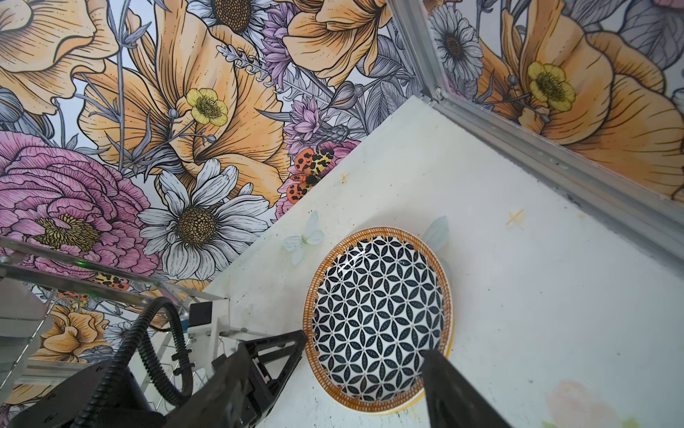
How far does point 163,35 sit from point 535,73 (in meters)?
0.496

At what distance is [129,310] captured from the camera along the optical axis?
65.2cm

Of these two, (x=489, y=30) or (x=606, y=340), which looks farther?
(x=489, y=30)

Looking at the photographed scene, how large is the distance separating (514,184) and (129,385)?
1.400ft

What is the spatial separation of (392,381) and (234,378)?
0.776 ft

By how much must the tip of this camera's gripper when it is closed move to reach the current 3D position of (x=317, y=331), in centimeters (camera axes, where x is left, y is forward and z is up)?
(2.4, 24.4, -8.7)

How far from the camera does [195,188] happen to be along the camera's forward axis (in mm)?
496

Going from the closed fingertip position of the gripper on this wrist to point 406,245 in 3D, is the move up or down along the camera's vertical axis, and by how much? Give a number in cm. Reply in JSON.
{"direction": "up", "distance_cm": 2.7}

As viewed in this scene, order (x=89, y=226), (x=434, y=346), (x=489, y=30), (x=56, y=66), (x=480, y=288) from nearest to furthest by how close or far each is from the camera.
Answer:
(x=434, y=346) < (x=480, y=288) < (x=489, y=30) < (x=56, y=66) < (x=89, y=226)

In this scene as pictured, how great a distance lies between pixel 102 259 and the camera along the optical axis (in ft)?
1.749

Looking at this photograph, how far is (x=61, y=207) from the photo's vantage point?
44.3 centimetres

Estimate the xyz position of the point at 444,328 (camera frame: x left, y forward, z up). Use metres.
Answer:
(-0.109, 0.239, -0.095)

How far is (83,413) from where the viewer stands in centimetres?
15.5

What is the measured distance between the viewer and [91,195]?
0.446 m

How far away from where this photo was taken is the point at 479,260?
0.282 m

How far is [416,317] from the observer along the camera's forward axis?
11.09 inches

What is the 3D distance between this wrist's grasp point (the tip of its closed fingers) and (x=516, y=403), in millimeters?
226

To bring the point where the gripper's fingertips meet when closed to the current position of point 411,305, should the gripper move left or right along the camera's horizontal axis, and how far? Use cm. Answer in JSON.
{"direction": "right", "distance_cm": 9.4}

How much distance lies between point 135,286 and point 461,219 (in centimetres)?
74.8

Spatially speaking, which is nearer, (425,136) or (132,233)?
(425,136)

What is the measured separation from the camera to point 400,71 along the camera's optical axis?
475 mm

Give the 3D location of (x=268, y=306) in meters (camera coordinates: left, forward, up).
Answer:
(0.132, 0.474, -0.147)

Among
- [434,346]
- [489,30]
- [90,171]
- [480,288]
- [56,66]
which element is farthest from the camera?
[90,171]

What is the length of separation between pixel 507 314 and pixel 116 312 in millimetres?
873

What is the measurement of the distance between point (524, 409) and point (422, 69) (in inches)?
19.83

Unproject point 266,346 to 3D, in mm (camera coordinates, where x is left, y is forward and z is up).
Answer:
(76, 266, -124)

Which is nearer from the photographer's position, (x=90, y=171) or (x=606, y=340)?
(x=606, y=340)
